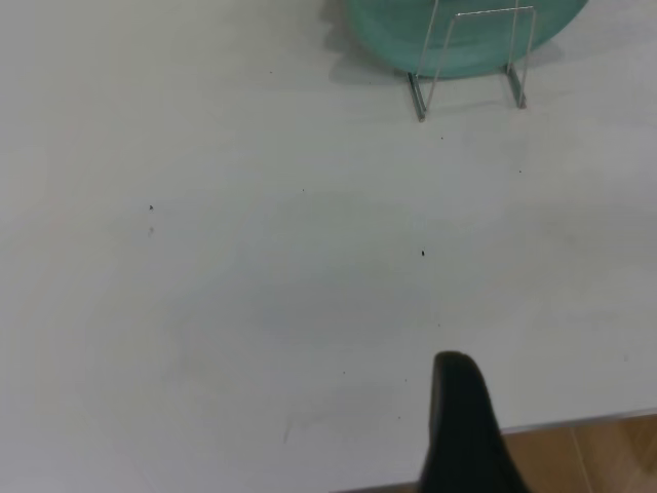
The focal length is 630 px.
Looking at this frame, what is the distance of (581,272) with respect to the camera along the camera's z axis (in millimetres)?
457

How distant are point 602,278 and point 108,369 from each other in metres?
0.35

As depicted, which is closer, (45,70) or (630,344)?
(630,344)

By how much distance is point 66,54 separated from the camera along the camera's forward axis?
573mm

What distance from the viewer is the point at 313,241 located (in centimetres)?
47.8

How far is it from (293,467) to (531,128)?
0.32m

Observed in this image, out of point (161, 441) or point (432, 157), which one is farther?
point (432, 157)

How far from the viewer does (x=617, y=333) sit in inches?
17.15

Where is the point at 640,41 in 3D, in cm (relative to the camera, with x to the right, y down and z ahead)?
(26.5, -18.5, 55.2)

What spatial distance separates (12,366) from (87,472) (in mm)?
97

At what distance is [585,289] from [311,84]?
0.28m

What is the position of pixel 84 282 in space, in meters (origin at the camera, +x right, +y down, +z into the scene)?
(-0.186, 0.022, 0.470)

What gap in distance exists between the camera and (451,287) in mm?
456

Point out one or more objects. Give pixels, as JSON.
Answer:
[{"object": "wooden floor", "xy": [585, 452]}]

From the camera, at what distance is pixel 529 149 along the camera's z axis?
506 mm

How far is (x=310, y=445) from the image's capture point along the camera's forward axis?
411 mm

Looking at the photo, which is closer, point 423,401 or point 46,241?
point 423,401

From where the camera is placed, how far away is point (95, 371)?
1.442 feet
